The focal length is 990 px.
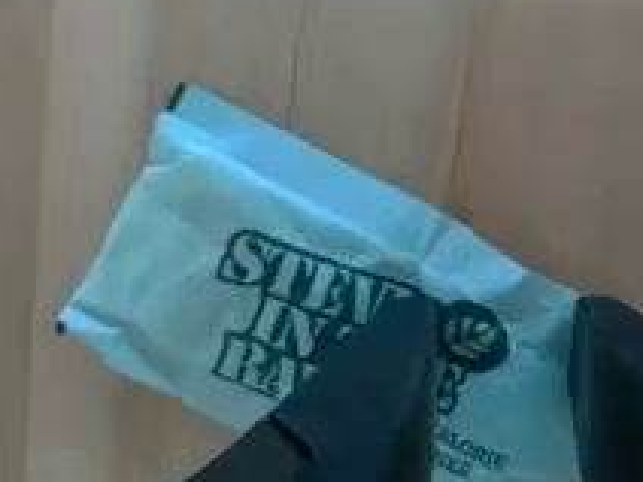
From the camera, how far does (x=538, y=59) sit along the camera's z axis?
9.9 cm

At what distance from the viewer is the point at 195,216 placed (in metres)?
0.106

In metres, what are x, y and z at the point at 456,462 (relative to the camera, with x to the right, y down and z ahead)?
(0.015, 0.024, 0.106)

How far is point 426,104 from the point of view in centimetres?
10.2

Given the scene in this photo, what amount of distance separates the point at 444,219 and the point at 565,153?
0.014 meters

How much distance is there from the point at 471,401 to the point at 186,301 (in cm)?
3.2

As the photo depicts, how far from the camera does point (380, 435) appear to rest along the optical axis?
0.074 meters

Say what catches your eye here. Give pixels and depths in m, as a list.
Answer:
- pale green packet [286, 325]: 0.106 m

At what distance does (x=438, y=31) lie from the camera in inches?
3.95

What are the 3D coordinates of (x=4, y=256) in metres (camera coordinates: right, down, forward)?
(-0.034, 0.001, 0.110)

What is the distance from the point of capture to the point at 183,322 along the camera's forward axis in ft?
0.354

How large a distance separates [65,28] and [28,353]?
0.036 meters

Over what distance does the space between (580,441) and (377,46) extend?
4.6 cm

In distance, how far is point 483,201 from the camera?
10.2 centimetres

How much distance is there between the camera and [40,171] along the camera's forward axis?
4.25 inches
